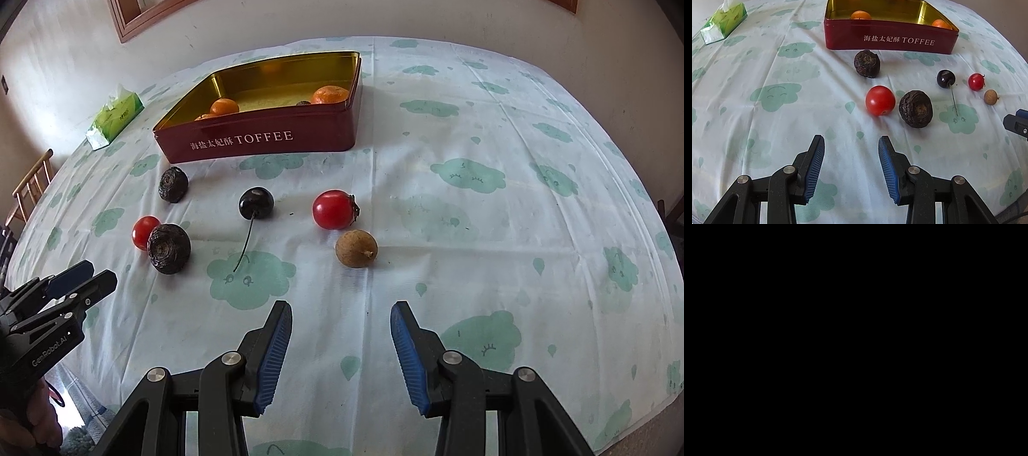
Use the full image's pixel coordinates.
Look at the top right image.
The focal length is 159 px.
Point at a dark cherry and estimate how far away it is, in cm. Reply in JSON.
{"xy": [945, 78], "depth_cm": 18.5}
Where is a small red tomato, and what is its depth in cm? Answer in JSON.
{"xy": [976, 81], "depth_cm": 18.4}
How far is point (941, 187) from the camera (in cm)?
6.4
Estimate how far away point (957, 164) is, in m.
0.129
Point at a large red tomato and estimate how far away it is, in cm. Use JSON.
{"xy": [880, 100], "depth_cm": 15.3}
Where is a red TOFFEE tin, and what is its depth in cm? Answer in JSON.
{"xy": [891, 40], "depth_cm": 23.1}
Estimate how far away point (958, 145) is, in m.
0.143
